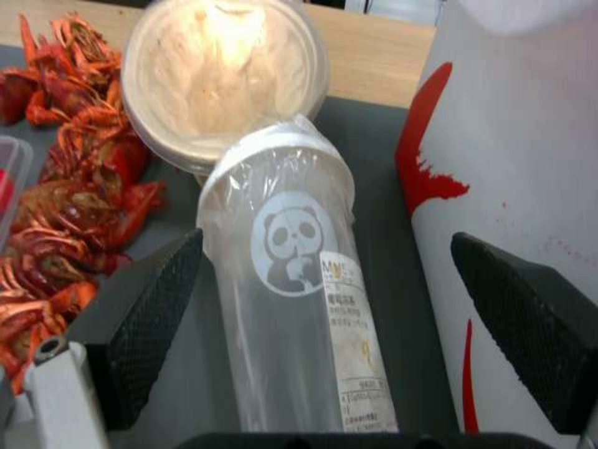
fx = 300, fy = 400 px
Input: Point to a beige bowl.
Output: <218, 75>
